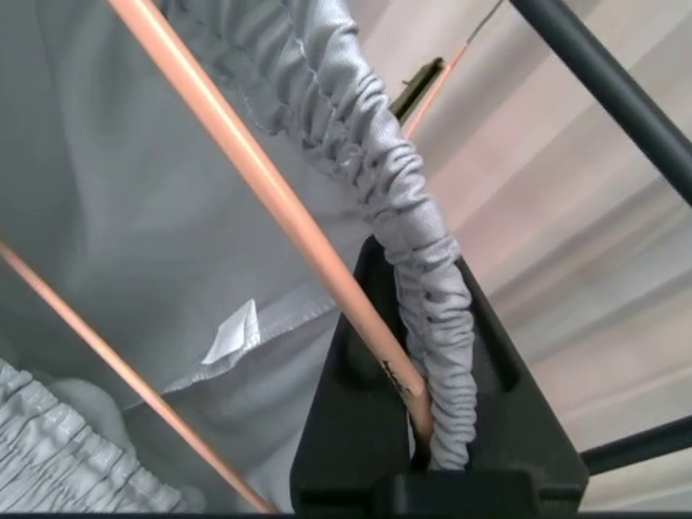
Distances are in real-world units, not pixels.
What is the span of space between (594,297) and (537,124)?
0.40 meters

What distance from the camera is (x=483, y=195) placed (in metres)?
1.13

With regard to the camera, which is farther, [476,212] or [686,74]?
[476,212]

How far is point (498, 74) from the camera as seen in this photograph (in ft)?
3.36

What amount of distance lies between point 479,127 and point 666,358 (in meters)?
0.66

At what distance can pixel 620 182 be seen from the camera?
0.92m

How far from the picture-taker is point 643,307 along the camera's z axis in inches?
37.60

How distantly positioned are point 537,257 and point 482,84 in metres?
0.42

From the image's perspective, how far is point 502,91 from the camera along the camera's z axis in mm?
1032

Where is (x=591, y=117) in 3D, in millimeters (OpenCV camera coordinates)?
(503, -291, 925)

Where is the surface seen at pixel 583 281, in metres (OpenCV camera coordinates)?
(0.531, 0.050, 1.017)

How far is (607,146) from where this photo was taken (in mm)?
923

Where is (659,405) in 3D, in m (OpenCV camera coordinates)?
(0.707, 0.331, 1.006)

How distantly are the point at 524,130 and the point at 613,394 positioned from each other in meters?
0.65

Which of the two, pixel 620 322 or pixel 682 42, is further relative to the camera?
pixel 620 322

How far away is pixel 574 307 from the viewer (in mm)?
1039

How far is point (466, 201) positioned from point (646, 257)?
1.390 feet

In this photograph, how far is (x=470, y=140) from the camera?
112.2 cm

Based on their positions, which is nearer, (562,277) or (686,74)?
(686,74)

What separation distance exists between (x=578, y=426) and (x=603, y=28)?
0.91 meters

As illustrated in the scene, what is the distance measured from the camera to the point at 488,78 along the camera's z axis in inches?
40.88
